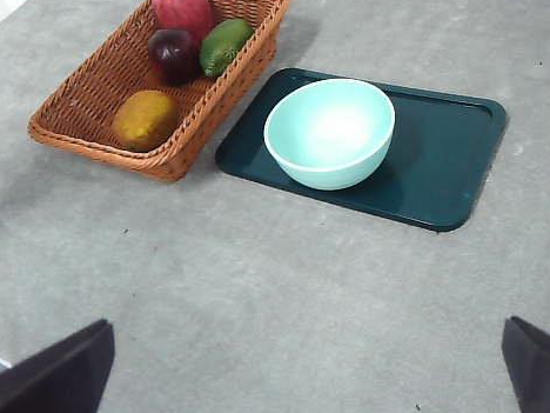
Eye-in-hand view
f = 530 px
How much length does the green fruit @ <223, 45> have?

Around 7.4cm.

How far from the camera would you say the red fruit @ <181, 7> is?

Around 62.4cm.

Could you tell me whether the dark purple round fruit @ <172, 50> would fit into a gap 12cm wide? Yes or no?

Yes.

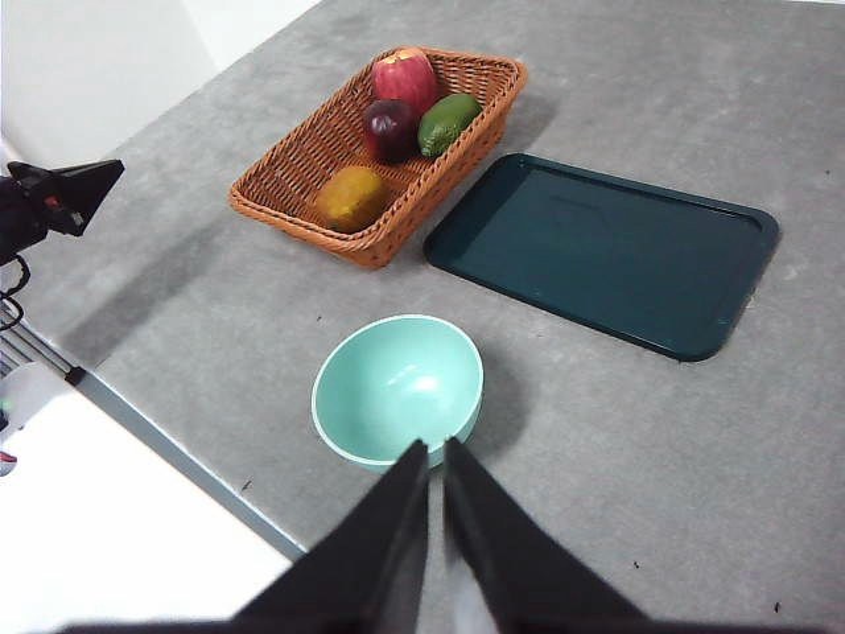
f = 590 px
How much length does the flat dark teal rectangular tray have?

Around 27.0cm.

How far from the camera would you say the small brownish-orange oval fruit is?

Around 54.7cm.

